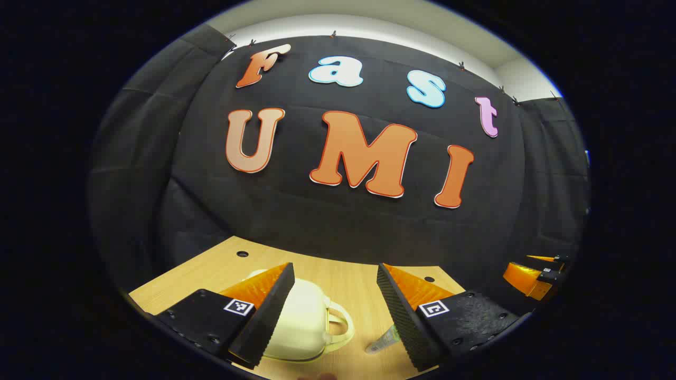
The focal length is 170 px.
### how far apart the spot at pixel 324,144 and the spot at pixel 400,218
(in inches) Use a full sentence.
The segment joining the spot at pixel 324,144 and the spot at pixel 400,218 has a length of 19.7 inches.

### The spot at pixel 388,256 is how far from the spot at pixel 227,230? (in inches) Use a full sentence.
The actual distance between the spot at pixel 227,230 and the spot at pixel 388,256 is close to 35.8 inches.

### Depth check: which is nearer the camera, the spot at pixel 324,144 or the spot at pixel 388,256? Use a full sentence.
For the spot at pixel 324,144 versus the spot at pixel 388,256, closer to the camera is the spot at pixel 324,144.

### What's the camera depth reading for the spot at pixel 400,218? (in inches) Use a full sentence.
In this image, the depth of the spot at pixel 400,218 is roughly 28.9 inches.

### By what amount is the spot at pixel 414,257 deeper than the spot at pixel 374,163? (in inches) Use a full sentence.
The depth gap between the spot at pixel 374,163 and the farther spot at pixel 414,257 is 4.3 inches.

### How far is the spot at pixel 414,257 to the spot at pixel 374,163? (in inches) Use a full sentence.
The Euclidean distance from the spot at pixel 414,257 to the spot at pixel 374,163 measures 23.8 inches.

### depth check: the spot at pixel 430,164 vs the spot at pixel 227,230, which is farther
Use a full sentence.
Of the spot at pixel 430,164 and the spot at pixel 227,230, the one sitting further away is the spot at pixel 227,230.

